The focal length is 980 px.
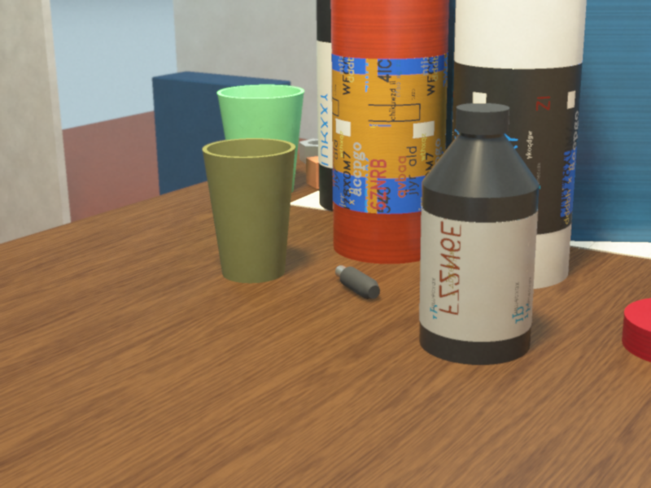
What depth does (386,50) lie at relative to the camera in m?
0.70

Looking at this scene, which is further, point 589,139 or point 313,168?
point 313,168

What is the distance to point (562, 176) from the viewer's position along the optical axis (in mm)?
674

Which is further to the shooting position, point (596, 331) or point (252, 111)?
point (252, 111)

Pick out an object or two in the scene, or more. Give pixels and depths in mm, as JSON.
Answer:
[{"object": "plug", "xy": [358, 282], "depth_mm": 673}, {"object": "cup", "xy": [251, 205], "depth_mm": 684}]

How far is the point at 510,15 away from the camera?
634mm

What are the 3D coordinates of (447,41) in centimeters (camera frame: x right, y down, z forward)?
(9.2, -15.3, 73.4)

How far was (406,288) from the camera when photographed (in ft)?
2.28

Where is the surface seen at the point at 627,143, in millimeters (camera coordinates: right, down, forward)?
(236, -78, 761)

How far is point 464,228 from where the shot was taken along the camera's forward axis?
0.55 meters

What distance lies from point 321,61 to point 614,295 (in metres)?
0.33

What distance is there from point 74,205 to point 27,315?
3842 mm

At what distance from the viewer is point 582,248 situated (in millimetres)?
776

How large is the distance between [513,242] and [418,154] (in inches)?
7.44

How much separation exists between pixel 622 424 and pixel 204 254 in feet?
1.24

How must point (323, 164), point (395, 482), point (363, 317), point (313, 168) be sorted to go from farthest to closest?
point (313, 168)
point (323, 164)
point (363, 317)
point (395, 482)

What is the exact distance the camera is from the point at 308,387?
21.46 inches

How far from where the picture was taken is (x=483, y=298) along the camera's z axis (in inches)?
21.94
